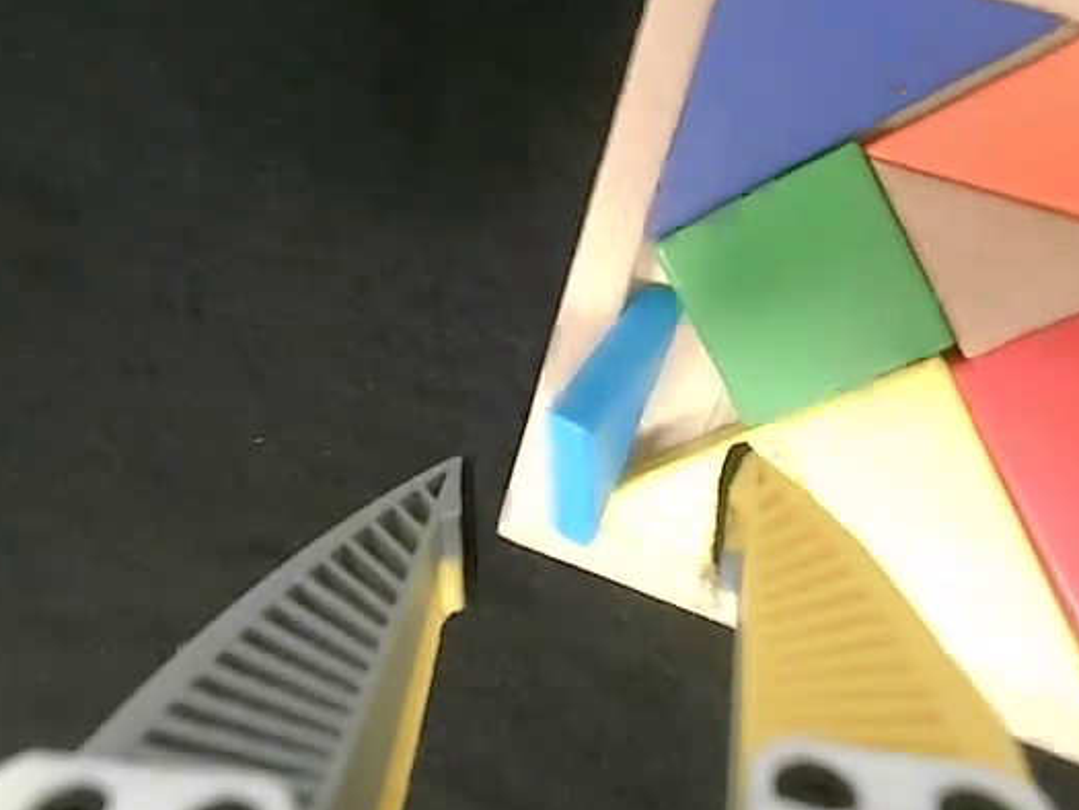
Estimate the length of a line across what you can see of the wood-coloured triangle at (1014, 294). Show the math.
Real size ≈ 2.1 cm
Opposite edges: (1000, 344), (1039, 208)
Apparent size = sqrt((1039 - 1000)^2 + (344 - 208)^2) = 141 px
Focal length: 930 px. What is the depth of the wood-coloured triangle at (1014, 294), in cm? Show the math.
Distance = focal length * real size / apparent size = 930 * 2.1 / 141 = 13.9 cm
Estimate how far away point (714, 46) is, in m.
0.14
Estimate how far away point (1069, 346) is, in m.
0.14
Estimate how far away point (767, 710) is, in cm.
8.5
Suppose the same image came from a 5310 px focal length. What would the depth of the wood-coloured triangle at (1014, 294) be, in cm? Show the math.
Distance = focal length * real size / apparent size = 5310 * 2.1 / 141 = 79.1 cm
